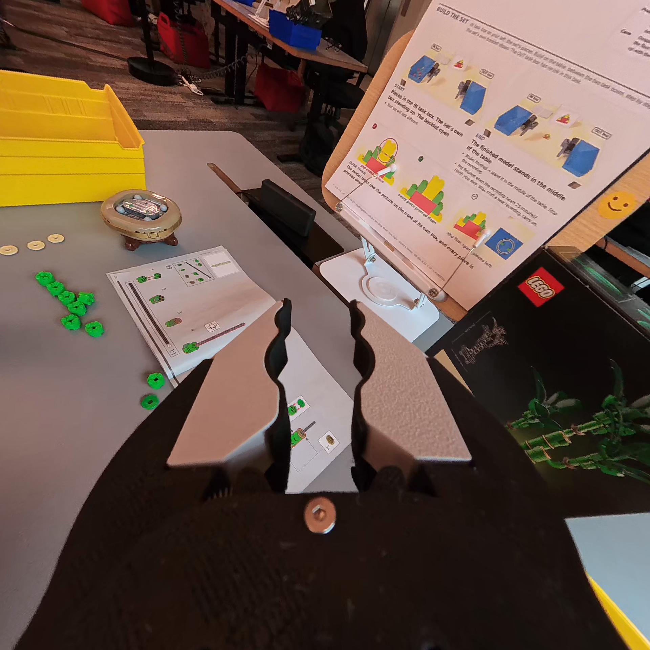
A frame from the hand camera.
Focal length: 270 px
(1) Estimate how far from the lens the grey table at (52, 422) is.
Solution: 27.1 centimeters
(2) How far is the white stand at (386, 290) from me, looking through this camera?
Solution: 53.3 centimeters
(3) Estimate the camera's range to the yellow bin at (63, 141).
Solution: 37.5 centimeters
